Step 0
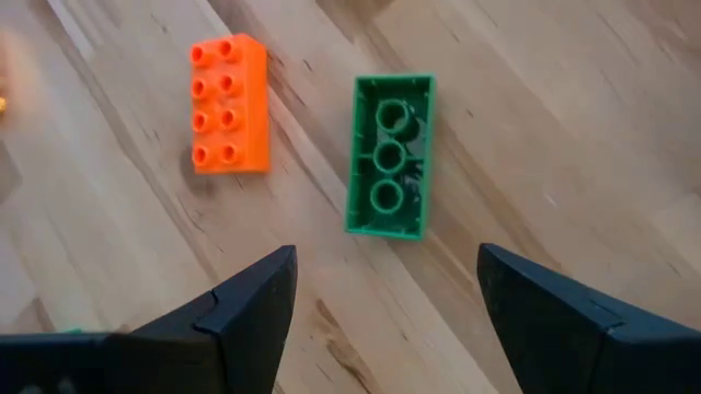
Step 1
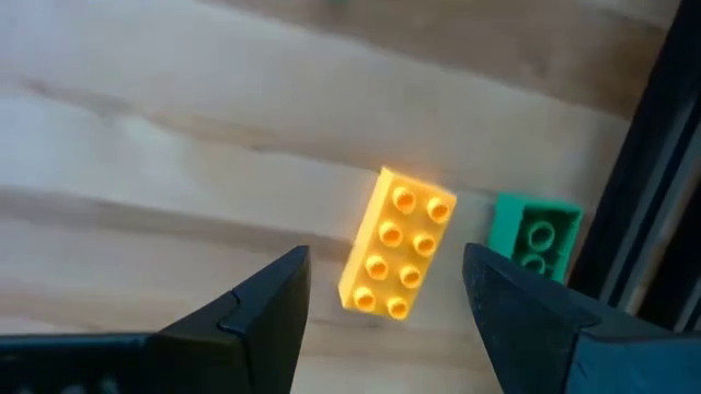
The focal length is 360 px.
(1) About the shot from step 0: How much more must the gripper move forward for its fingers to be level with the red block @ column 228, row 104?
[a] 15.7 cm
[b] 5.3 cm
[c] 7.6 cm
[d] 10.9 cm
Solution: c
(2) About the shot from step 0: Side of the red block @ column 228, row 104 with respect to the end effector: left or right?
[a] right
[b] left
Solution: b
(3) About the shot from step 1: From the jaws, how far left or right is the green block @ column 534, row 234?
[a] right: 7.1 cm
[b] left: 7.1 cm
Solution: a
